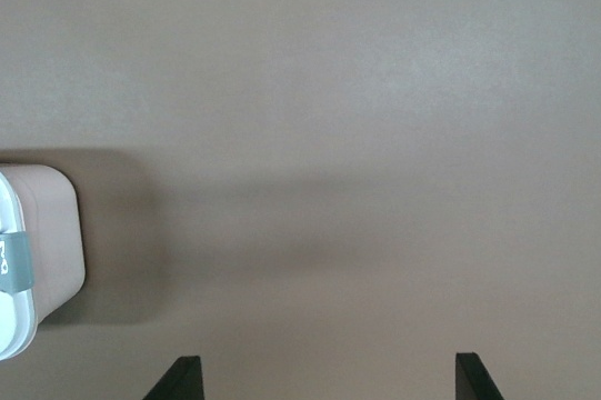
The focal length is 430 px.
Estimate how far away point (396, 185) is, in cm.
58.9
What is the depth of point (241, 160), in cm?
59.0
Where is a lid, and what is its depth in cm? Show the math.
Position in the image: (18, 319)
Opposite edges: (18, 199), (18, 352)
Span in pixels = 352 - 199 = 153 px
Actual span ≈ 17.8 cm
Depth = focal length × actual span / span in pixels = 430 × 17.8 / 153 = 50.0 cm
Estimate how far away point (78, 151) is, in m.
0.594
